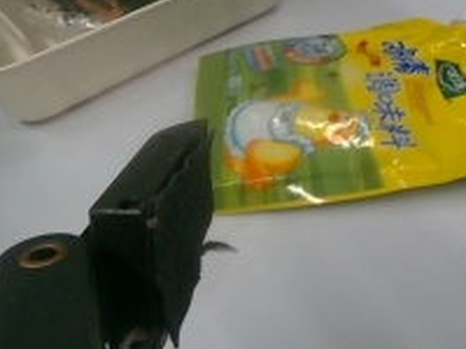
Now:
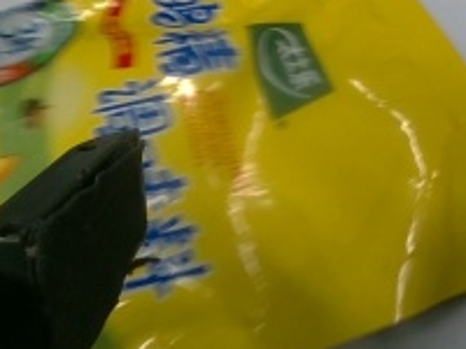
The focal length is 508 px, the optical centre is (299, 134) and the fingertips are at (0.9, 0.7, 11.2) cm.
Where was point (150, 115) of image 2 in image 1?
[391, 85]
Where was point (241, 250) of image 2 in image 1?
[432, 141]
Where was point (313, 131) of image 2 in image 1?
[465, 105]
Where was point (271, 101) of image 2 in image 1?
[445, 91]
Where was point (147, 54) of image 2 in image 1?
[386, 62]
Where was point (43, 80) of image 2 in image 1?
[336, 65]
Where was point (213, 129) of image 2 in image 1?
[418, 96]
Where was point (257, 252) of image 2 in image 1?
[439, 143]
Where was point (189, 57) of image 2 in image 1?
[407, 66]
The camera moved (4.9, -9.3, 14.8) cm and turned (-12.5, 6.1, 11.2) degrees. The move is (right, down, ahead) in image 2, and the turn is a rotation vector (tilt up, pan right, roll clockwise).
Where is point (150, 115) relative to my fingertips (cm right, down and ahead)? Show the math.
In image 1: (391, 85)
Lens distortion: small
Corrected for the turn = (391, 85) rotated by (12.5, -6.1, -11.2) degrees = (317, -42)
Disparity in x = 317 - 150 = 167 px
Pixels from centre = 317 - 299 = 18 px
Depth = (focal length * move right - pixels from centre * move ahead) / disparity = (508 * 4.9 - 18 * 14.8) / 167 = (2489.2 - 266.4) / 167 = 2222.8 / 167 = 13.3 cm
Right of the camera = (x - centre x) * depth / focal length = (150 - 299) * 13.3 / 508 = -3.9 cm
Down from the camera = (y - centre y) * depth / focal length = (115 - 134) * 13.3 / 508 = -0.5 cm
From the fingertips = (right, down, depth) - fingertips = (-3.9, -0.5, 13.3) - (0.9, 0.7, 11.2) = (-4.8, -1.2, 2.1) cm
Between the fingers? no
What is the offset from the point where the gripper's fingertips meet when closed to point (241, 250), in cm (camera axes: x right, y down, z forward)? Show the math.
In image 1: (432, 141)
Lens distortion: small
Corrected for the turn = (432, 141) rotated by (12.5, -6.1, -11.2) degrees = (366, 9)
Disparity in y = 9 - 250 = -241 px
Pixels from centre = 9 - 134 = -125 px
Depth = (focal length * move down - pixels from centre * move ahead) / disparity = (508 * (-9.3) - (-125) * 14.8) / (-241) = (-4724.4 - (-1850)) / (-241) = -2874.4 / (-241) = 11.9 cm
Right of the camera = (x - centre x) * depth / focal length = (241 - 299) * 11.9 / 508 = -1.4 cm
Down from the camera = (y - centre y) * depth / focal length = (250 - 134) * 11.9 / 508 = 2.7 cm
From the fingertips = (right, down, depth) - fingertips = (-1.4, 2.7, 11.9) - (0.9, 0.7, 11.2) = (-2.3, 2.0, 0.7) cm
Between the fingers? no
